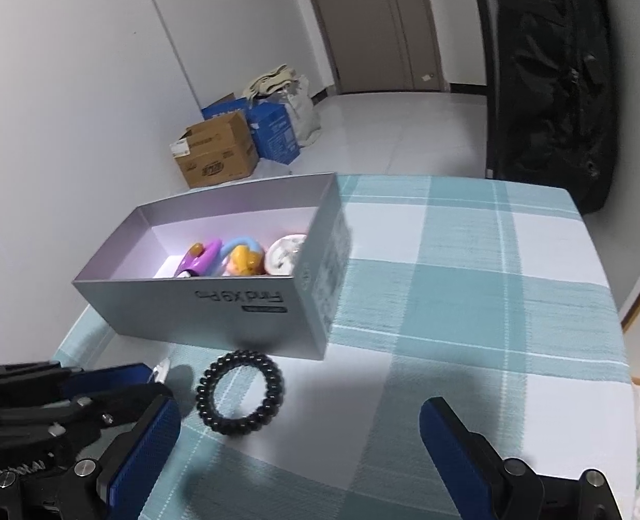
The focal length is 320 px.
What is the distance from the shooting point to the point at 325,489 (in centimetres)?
11.1

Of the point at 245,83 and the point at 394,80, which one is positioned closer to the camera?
the point at 245,83

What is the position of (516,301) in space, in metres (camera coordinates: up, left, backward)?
(-0.020, -0.117, -0.162)

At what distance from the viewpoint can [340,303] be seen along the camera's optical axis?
19.3 cm

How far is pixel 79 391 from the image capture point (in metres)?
0.13

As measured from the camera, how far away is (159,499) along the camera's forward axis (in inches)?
4.48

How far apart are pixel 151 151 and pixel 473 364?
122.4 cm

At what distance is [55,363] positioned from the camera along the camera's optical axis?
14.1 centimetres

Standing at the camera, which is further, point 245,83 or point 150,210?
point 245,83

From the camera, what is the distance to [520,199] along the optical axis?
0.770 ft

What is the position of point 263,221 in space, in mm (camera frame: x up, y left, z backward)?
(29, 41, -231)

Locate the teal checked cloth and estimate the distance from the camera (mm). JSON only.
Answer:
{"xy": [474, 313], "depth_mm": 165}

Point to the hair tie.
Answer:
(241,391)

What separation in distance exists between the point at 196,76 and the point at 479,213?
4.553 feet

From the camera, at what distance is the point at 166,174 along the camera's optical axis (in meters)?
1.11

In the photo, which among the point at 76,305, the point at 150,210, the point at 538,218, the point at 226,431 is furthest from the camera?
the point at 76,305

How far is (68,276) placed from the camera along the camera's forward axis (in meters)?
0.78

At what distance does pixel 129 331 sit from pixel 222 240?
0.10 m

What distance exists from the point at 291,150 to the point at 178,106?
0.54 meters
